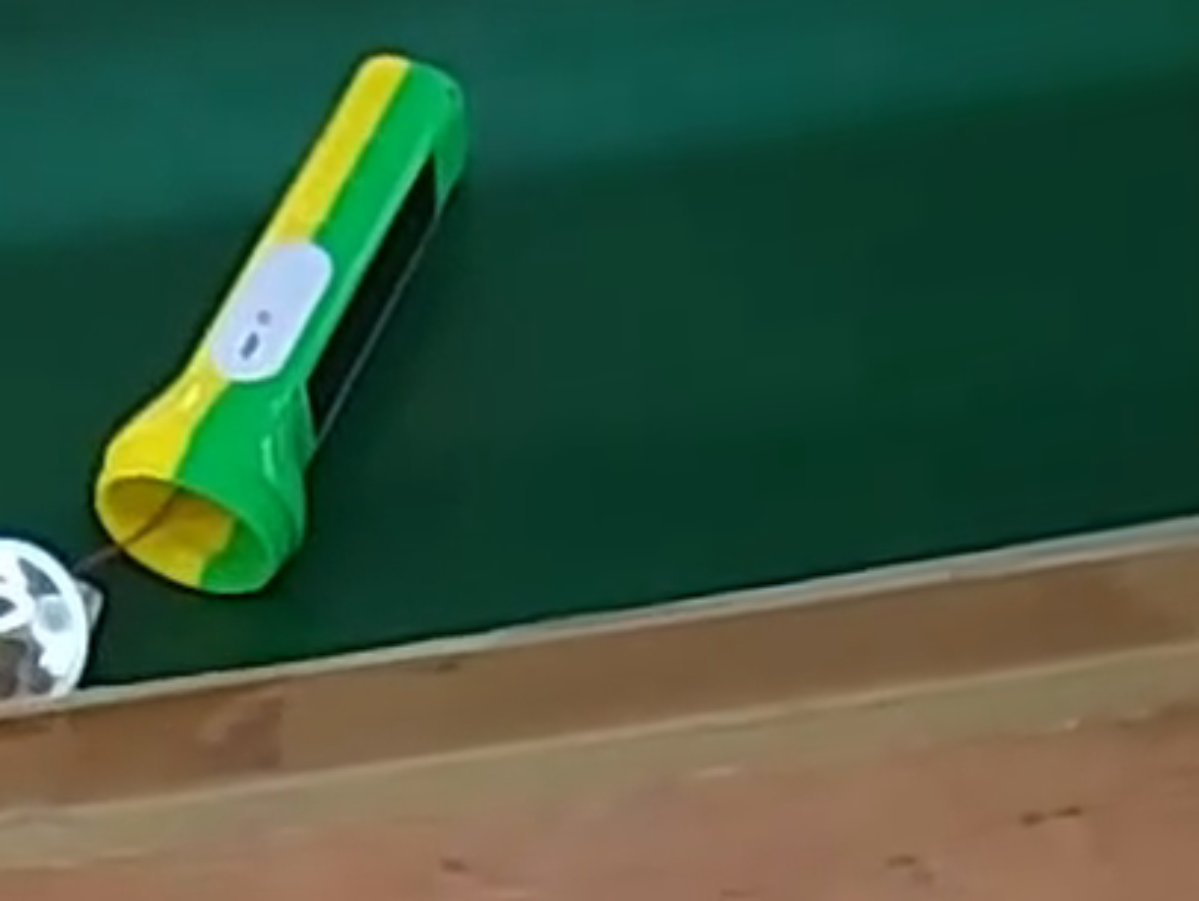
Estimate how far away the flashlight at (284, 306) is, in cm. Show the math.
Edges: (462, 91), (145, 571)
Actual size ≈ 15.8 cm
Size in pixels = √((462 − 145)² + (571 − 91)²) = 575 px
Focal length ≈ 2150 px
Depth = focal length × actual size / size in pixels = 2150 × 15.8 / 575 = 59.1 cm
